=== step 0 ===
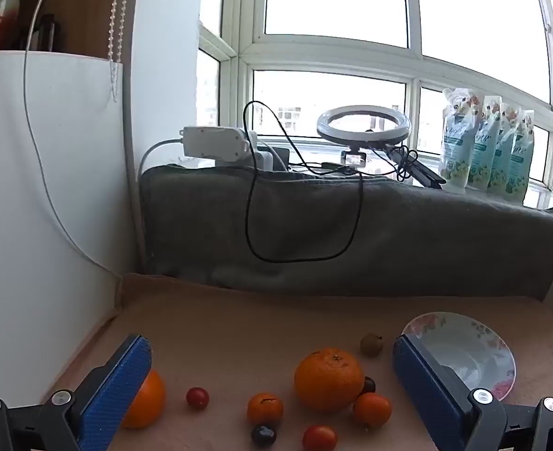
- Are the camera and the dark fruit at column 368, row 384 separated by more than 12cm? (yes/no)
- yes
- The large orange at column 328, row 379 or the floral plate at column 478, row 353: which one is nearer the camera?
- the large orange
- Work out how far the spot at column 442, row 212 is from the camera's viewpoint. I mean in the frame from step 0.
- 37.5cm
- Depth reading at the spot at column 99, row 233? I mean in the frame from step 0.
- 35.5cm
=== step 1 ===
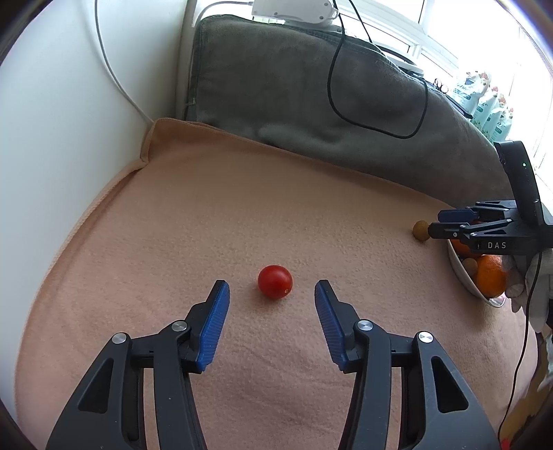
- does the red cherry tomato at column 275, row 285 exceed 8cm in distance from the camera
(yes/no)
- yes
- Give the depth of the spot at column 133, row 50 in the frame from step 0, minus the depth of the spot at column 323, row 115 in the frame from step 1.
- 10.2cm
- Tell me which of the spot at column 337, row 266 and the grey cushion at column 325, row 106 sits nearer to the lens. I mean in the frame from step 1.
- the spot at column 337, row 266
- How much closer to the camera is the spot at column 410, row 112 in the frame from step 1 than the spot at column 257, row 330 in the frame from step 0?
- 15.8cm
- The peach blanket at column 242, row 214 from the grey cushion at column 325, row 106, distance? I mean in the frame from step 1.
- 18.0cm
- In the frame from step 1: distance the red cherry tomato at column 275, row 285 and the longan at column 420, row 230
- 22.0cm
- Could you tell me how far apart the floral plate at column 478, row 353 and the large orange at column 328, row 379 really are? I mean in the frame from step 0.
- 24.7cm
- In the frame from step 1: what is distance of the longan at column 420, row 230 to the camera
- 23.2cm
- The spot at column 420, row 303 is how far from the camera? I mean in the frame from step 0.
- 41.7cm
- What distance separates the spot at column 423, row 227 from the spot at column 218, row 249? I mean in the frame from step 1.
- 25.3cm
